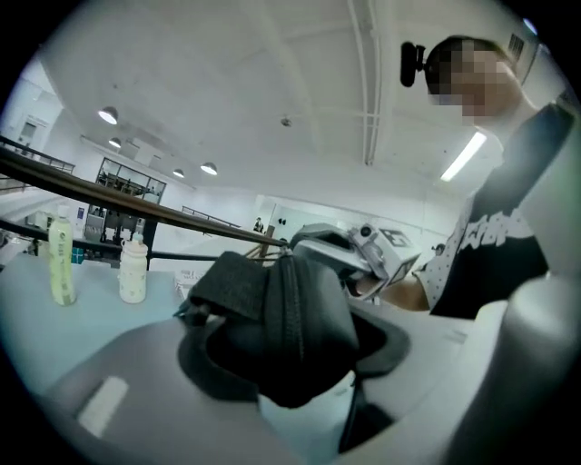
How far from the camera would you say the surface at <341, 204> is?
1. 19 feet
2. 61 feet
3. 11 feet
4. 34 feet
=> 3
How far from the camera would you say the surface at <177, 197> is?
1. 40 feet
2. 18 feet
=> 2
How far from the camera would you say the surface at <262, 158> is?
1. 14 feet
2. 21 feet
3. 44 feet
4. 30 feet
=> 1
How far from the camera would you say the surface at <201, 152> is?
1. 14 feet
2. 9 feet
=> 1
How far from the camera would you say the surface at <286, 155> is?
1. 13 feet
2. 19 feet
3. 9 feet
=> 1
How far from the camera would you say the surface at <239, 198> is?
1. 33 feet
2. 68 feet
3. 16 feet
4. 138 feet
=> 3
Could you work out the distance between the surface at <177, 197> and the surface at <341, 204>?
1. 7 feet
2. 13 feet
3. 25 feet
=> 3
